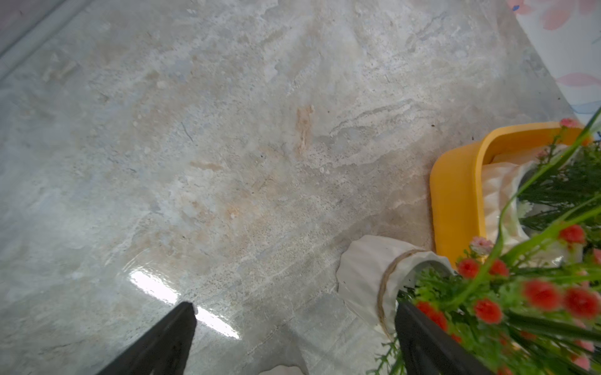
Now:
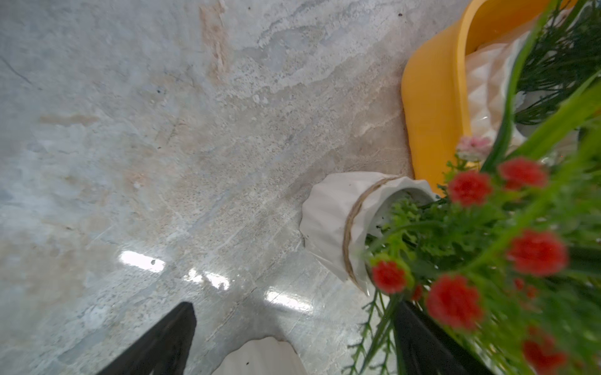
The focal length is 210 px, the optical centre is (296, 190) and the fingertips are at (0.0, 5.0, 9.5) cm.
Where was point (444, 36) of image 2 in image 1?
[467, 149]
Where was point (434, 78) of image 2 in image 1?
[457, 179]
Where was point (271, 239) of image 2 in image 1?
[312, 278]
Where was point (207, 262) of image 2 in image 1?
[263, 285]
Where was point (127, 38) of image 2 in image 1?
[252, 122]
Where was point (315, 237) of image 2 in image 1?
[353, 284]
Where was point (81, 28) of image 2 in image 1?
[228, 113]
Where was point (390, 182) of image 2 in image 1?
[419, 253]
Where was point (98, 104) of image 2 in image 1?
[224, 159]
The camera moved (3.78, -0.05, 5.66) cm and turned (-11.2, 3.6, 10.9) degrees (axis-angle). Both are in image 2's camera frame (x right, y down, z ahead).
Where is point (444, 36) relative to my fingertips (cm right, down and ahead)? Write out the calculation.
Same point in image 1: (467, 149)
Lens distortion: small, but non-square pixels can throw off triangulation
Depth ≈ 17.0 cm
Right of the camera ≈ 12.0 cm
Down from the camera ≈ -11.7 cm
Offset = (right, down, depth) - fingertips = (12.0, -11.7, 17.0) - (0.0, 5.0, 9.5) = (12.0, -16.7, 7.5) cm
Between the fingers? no
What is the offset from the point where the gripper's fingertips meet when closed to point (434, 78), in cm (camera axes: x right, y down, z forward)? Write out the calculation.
Same point in image 1: (457, 179)
Lens distortion: small, but non-square pixels can throw off triangulation
Depth ≈ 17.6 cm
Right of the camera ≈ 11.6 cm
Down from the camera ≈ -8.9 cm
Offset = (right, down, depth) - fingertips = (11.6, -8.9, 17.6) - (0.0, 5.0, 9.5) = (11.6, -13.9, 8.1) cm
Between the fingers? no
